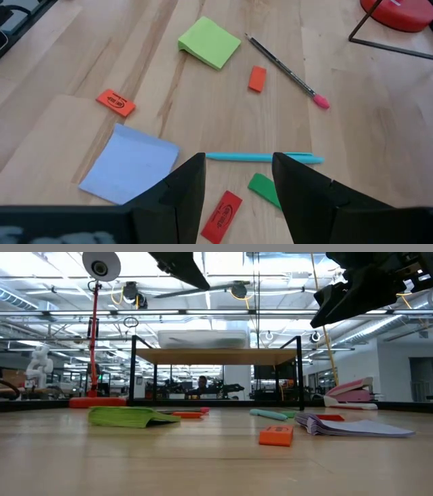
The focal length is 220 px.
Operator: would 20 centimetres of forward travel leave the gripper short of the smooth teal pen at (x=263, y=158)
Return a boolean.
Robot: False
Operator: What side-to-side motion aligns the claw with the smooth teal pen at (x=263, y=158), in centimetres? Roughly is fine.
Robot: Laterally, the smooth teal pen at (x=263, y=158) lies away from the gripper tips by 4 centimetres to the right.
